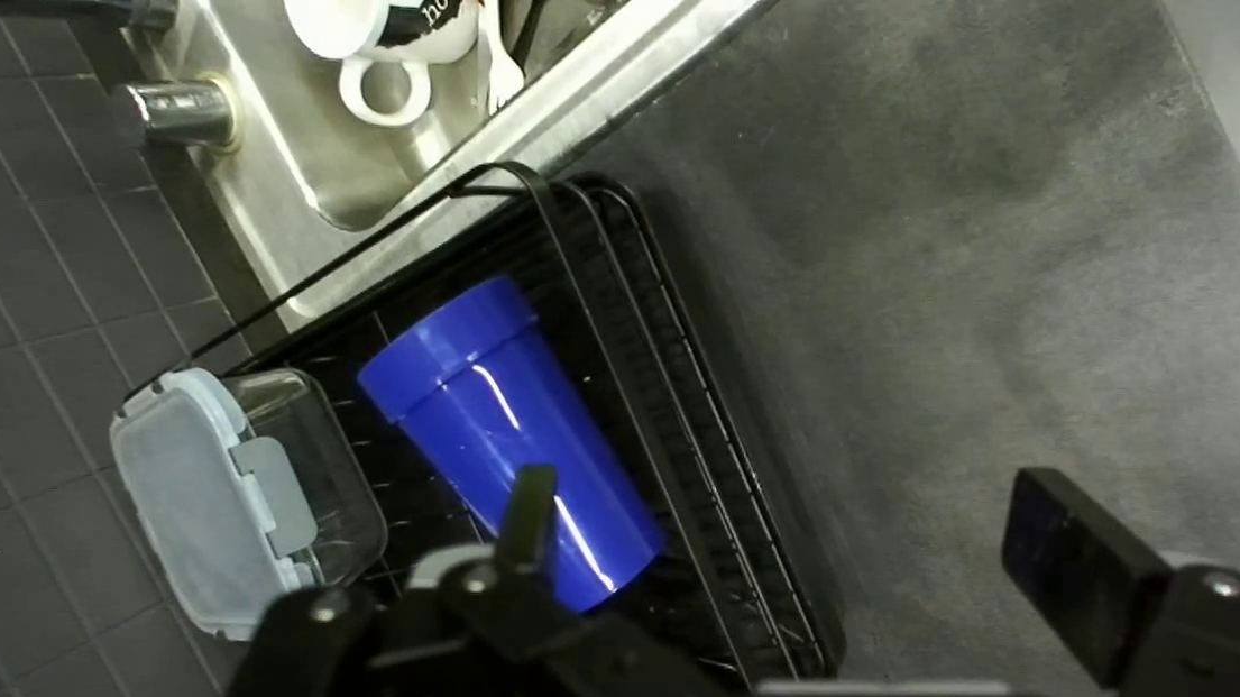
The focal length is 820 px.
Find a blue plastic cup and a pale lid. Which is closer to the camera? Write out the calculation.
Blue plastic cup: pixel (521, 415), depth ≈ 37.5 cm
Pale lid: pixel (201, 505), depth ≈ 45.9 cm
Compare the depths: 37.5 < 45.9
Answer: blue plastic cup
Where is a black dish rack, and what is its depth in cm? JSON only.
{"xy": [688, 450], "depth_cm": 40.6}
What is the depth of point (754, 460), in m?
0.389
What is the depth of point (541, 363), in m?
0.384
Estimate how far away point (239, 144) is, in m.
0.618
